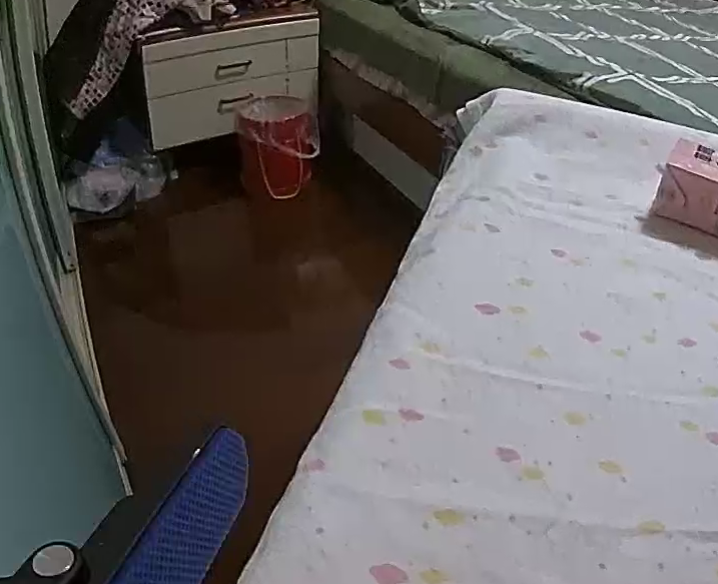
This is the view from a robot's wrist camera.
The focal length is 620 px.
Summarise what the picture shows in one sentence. The picture shows a cramped room with a cloth-covered surface, a green-covered bed, a drawer cabinet and a lined bin on a dark floor, seen from a camera beside a blue gripper finger.
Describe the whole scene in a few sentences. A white cloth with pink and yellow spots covers a flat surface on the right, with a pink box resting on it. Behind it is what looks like a bed with a green cover patterned with white lines. A red bin with a clear plastic liner stands on the dark brown floor in front of a pale drawer cabinet, and a blue gripper finger reaches in at the lower left.
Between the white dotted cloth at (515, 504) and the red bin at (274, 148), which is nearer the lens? the white dotted cloth
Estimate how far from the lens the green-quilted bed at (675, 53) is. 1.40 m
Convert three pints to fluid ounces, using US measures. 48 fluid ounces
